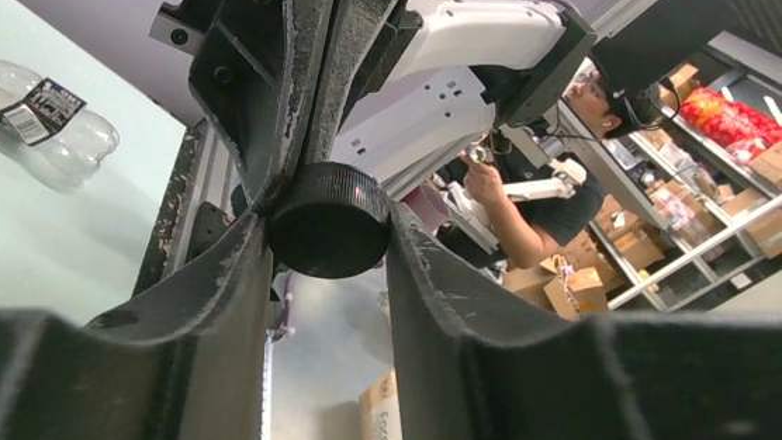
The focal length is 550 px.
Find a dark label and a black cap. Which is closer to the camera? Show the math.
Dark label: at (34, 106), depth ≈ 47.2 cm
Black cap: at (329, 218), depth ≈ 12.6 cm
Comparison: 12.6 < 47.2
Closer to the camera: black cap
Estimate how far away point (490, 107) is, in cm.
49.5
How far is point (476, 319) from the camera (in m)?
0.072
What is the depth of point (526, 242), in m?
1.409
